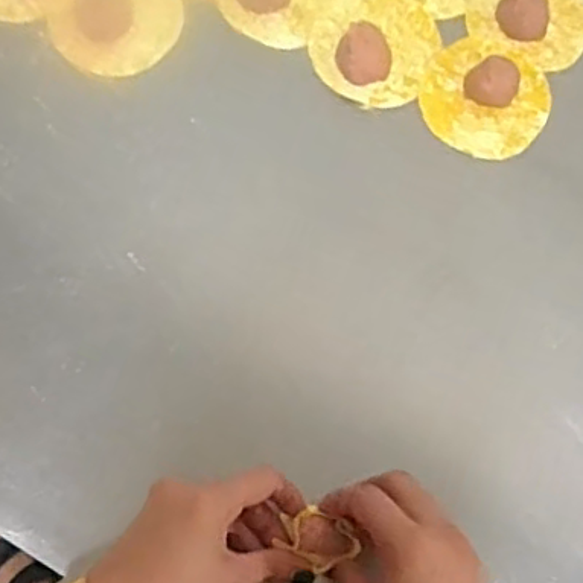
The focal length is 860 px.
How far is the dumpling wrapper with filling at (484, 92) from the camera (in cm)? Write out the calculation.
Edge pixels: (417, 99), (552, 99)
Actual size ~ 8.6 cm
Size in pixels = 552 - 417 = 135 px
Depth = focal length * actual size / size in pixels = 860 * 8.6 / 135 = 54.8 cm
